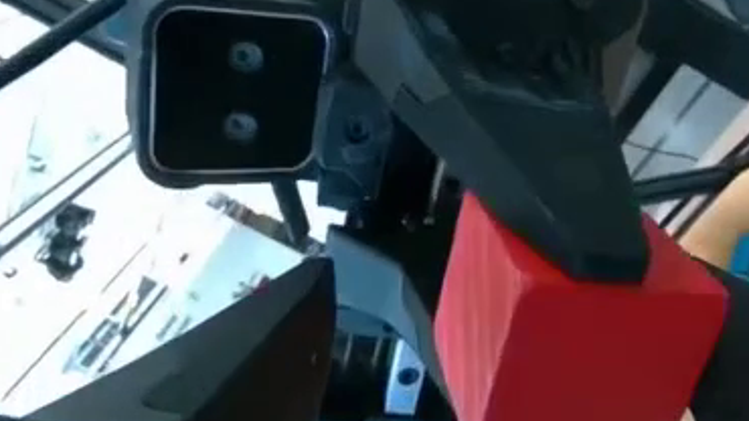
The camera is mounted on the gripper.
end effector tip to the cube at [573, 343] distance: 2.7 cm
